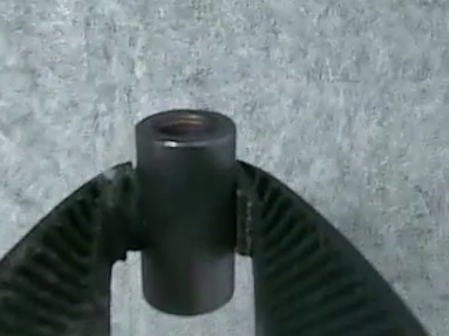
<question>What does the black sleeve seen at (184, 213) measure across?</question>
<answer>2.0 centimeters</answer>
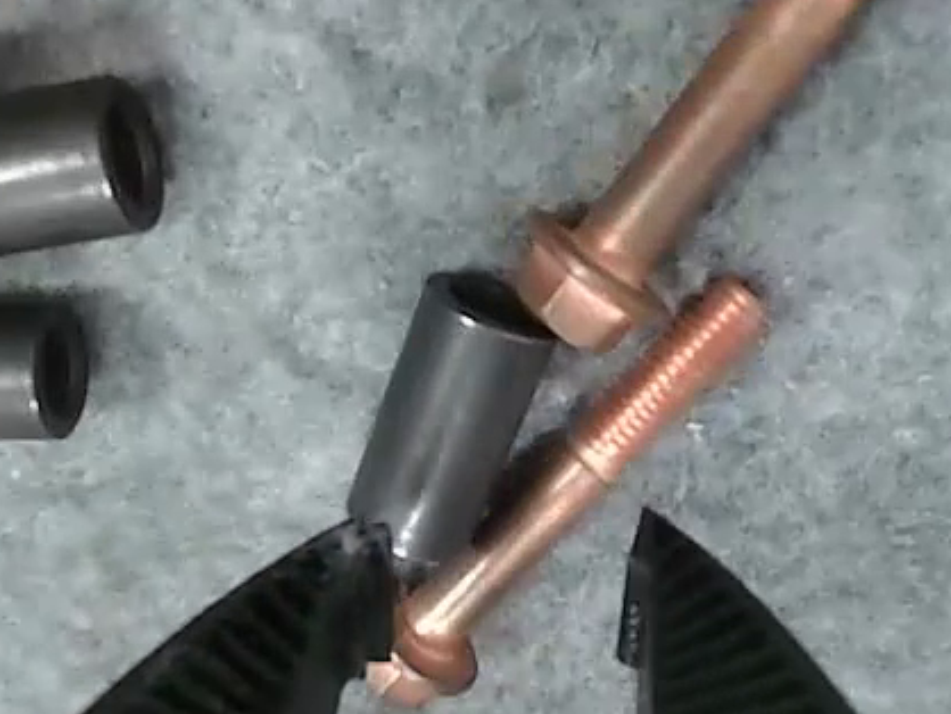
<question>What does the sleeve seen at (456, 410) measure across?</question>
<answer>1.8 centimeters</answer>
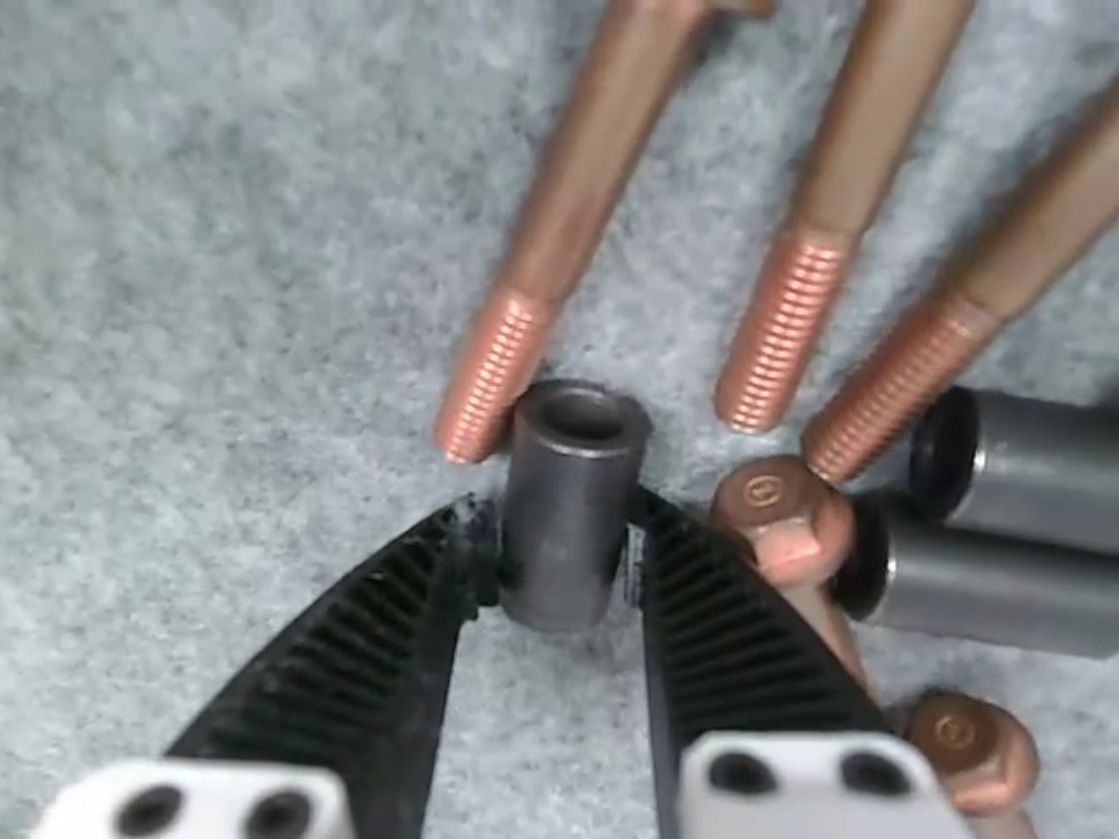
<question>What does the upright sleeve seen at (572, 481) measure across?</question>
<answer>2.0 centimeters</answer>
